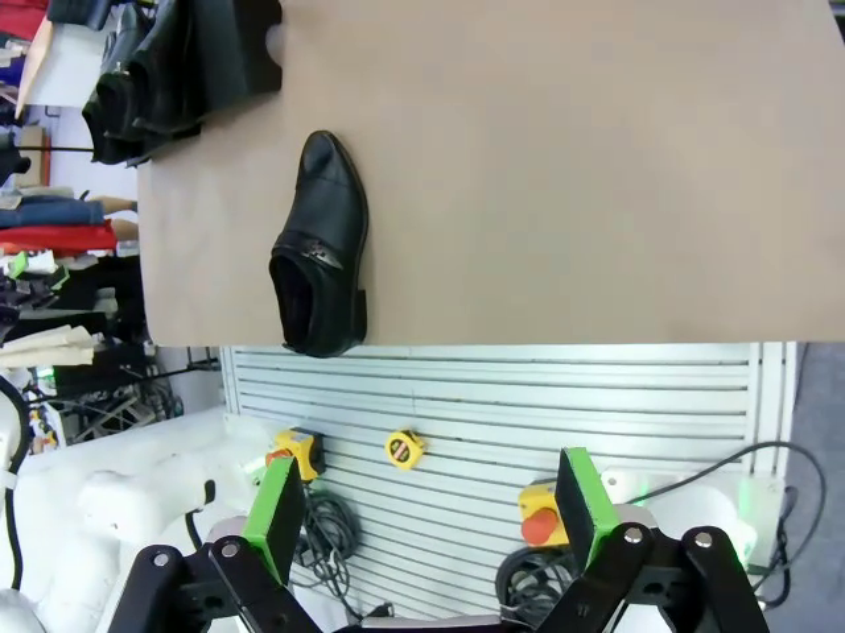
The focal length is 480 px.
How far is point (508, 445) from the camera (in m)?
0.653
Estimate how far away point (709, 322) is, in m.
0.371
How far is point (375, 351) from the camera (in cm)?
76.3
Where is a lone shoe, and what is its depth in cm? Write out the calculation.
Location: (322, 244)
Endpoints: (275, 243), (365, 244)
Size in pixels = √((365 - 275)² + (244 - 243)²) = 90 px
Real size ≈ 10.4 cm
Distance = focal length × real size / size in pixels = 480 × 10.4 / 90 = 55.5 cm
